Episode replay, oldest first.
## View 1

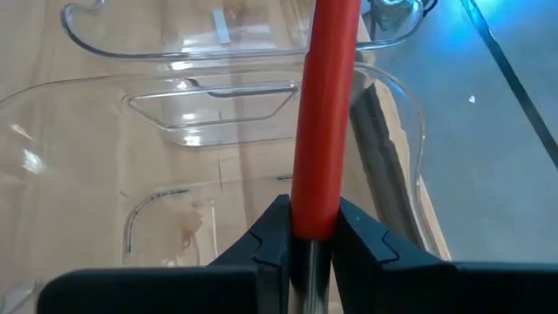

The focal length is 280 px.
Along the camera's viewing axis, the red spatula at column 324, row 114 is 7 cm out.
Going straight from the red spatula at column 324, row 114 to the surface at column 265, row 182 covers 12 cm.
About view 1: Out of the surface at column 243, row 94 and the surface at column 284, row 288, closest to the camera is the surface at column 284, row 288.
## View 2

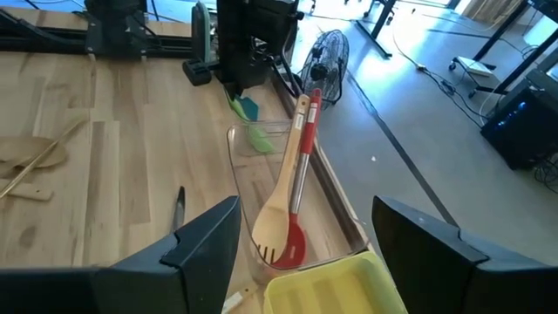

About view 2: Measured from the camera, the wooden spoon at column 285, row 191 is 47 cm away.
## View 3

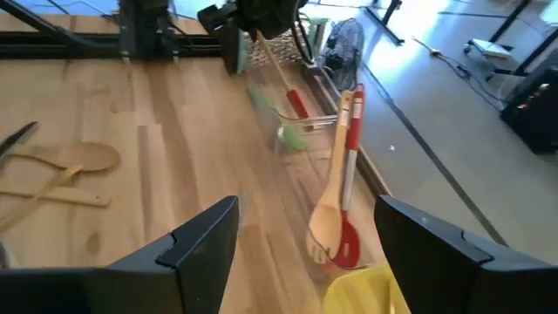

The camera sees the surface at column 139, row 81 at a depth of 61 cm.
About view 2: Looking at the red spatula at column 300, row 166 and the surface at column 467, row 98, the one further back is the surface at column 467, row 98.
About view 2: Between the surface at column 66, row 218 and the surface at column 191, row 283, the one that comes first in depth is the surface at column 191, row 283.
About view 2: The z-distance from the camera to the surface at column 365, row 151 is 201 cm.
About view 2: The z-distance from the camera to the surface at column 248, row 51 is 47 cm.
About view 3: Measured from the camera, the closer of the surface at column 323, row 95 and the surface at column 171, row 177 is the surface at column 171, row 177.
